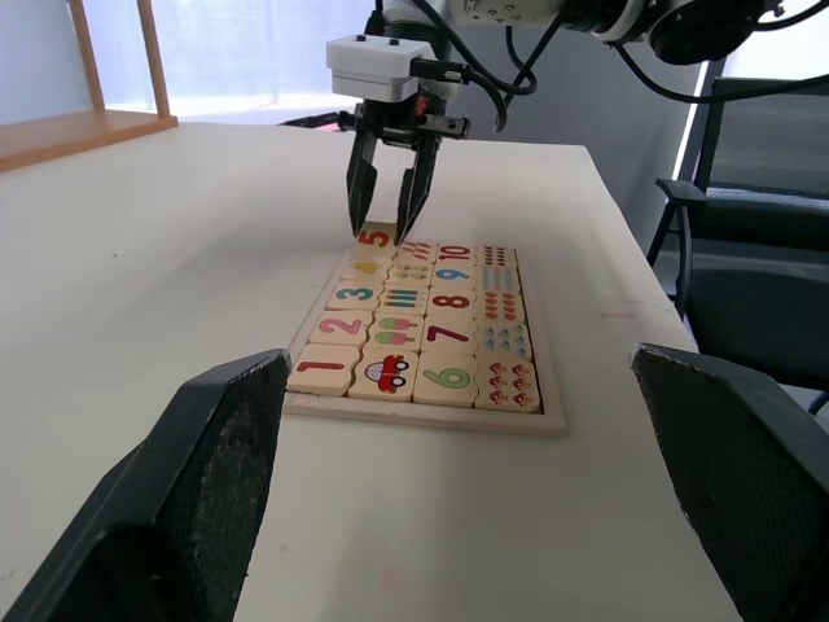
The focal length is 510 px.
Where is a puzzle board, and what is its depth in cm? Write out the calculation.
Position in the image: (421, 333)
Edge pixels: (309, 316), (546, 337)
Span in pixels = sqrt((546 - 309)**2 + (337 - 316)**2) = 238 px
Real span ~ 12.9 cm
Distance = focal length * real span / span in pixels = 510 * 12.9 / 238 = 27.6 cm
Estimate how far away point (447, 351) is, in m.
0.253
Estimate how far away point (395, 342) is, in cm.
25.9
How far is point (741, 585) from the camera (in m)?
0.070
